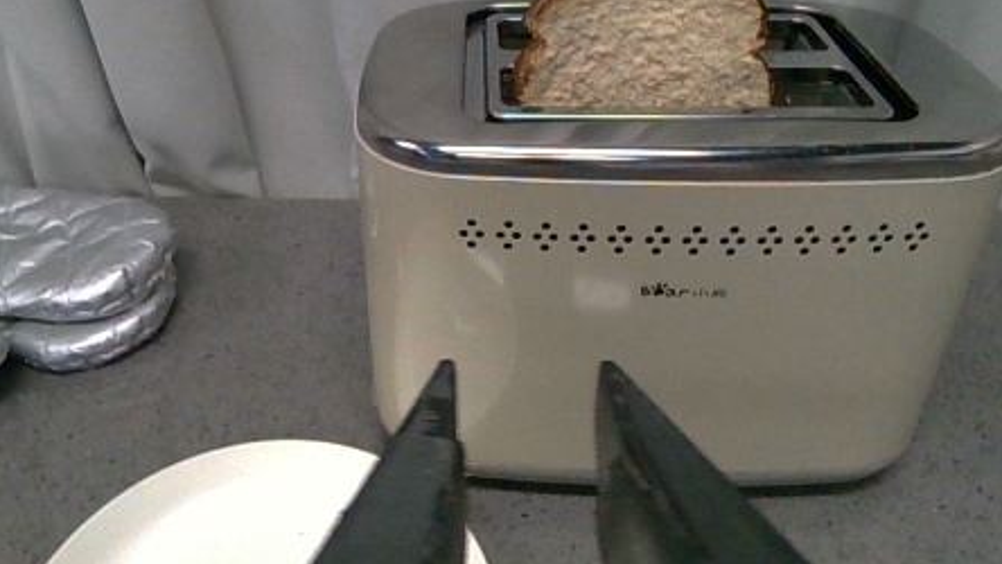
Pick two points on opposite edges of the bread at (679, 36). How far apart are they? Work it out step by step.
Physical size ~ 9.2 cm
Opposite edges: (525, 42), (769, 33)
Apparent size = sqrt((769 - 525)**2 + (42 - 33)**2) = 244 px
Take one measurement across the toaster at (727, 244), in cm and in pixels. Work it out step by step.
Physical size ~ 23.2 cm
Opposite edges: (365, 242), (981, 247)
Apparent size = sqrt((981 - 365)**2 + (247 - 242)**2) = 616 px
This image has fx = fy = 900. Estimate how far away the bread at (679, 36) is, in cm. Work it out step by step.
Distance = focal length * physical size / apparent size = 900 * 9.2 / 244 = 33.9 cm
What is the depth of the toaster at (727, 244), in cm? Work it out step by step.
Distance = focal length * physical size / apparent size = 900 * 23.2 / 616 = 33.9 cm
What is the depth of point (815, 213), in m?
0.316
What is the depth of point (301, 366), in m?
0.481
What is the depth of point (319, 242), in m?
0.575
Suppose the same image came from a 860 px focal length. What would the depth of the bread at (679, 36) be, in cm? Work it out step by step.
Distance = focal length * physical size / apparent size = 860 * 9.2 / 244 = 32.4 cm
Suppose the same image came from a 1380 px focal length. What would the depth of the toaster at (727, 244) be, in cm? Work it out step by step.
Distance = focal length * physical size / apparent size = 1380 * 23.2 / 616 = 52.0 cm
